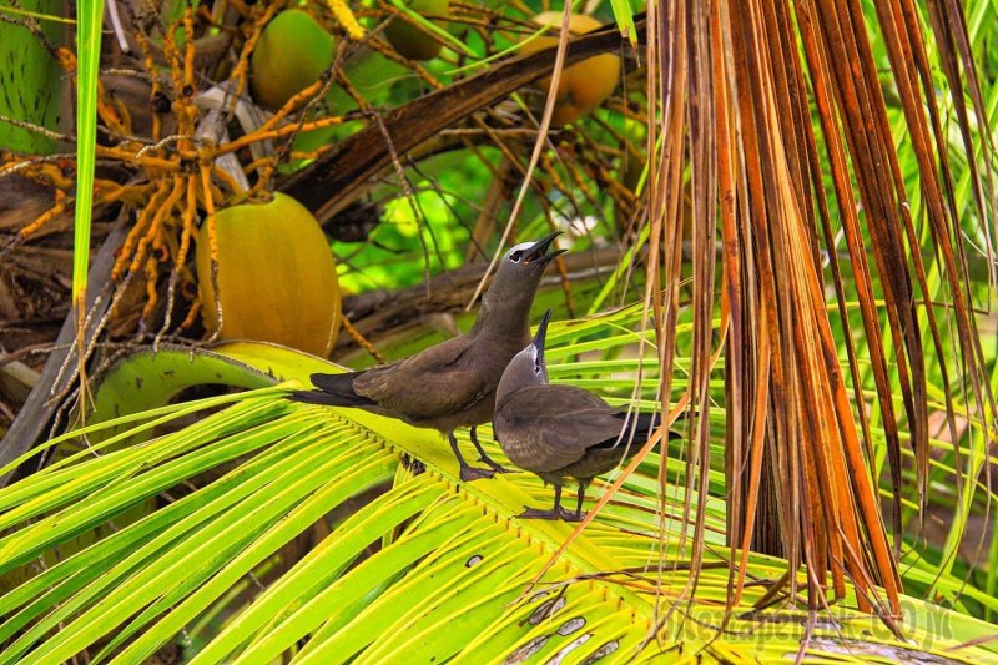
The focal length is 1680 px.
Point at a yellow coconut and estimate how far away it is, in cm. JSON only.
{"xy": [271, 276], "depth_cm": 199.2}
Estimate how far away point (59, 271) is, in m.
2.162
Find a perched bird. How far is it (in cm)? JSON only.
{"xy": [453, 362], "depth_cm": 191.1}
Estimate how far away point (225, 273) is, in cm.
198.2
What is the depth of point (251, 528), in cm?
156.4
